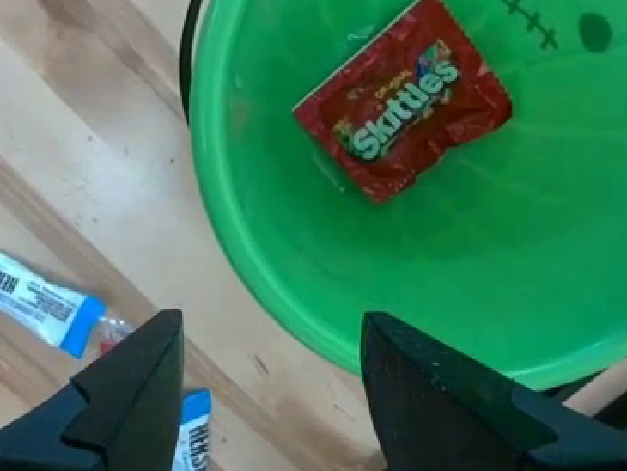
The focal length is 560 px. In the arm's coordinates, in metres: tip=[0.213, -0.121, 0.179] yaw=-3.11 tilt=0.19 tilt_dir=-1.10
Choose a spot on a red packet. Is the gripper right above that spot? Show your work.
Red packet: pixel (411, 102)
Where the gripper would land: (286, 275)
Offset right in the picture ≈ 0.059 m
Offset up in the picture ≈ 0.057 m
Picture right, in the arm's axes = (cos(yaw), sin(yaw)) = (cos(-3.11), sin(-3.11)) = (-1.000, -0.032)
Picture up, in the arm's axes = (-sin(yaw), cos(yaw)) = (0.032, -1.000)
Move = offset right × picture right + offset up × picture up = 0.059 × (-1.000, -0.032) + 0.057 × (0.032, -1.000) = (-0.057, -0.059) m
Goal = tip + move = (0.213, -0.121) + (-0.057, -0.059) = (0.156, -0.180) m
Length of the move = √((-0.057)² + (-0.059)²) = 0.082 m
Lined up (within 0.02 m)? 0.082 ≥ 0.02, so no
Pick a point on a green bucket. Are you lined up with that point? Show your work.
Green bucket: pixel (555, 253)
Where the gripper would land: (286, 275)
Offset right in the picture ≈ 0.103 m
Offset up in the picture ≈ -0.002 m
Picture right, in the arm's axes = (cos(yaw), sin(yaw)) = (cos(-3.11), sin(-3.11)) = (-1.000, -0.032)
Picture up, in the arm's axes = (-sin(yaw), cos(yaw)) = (0.032, -1.000)
Move = offset right × picture right + offset up × picture up = 0.103 × (-1.000, -0.032) + (-0.002) × (0.032, -1.000) = (-0.103, -0.001) m
Goal = tip + move = (0.213, -0.121) + (-0.103, -0.001) = (0.110, -0.122) m
Length of the move = √((-0.103)² + (-0.001)²) = 0.103 m
Lined up (within 0.02 m)? 0.103 ≥ 0.02, so no
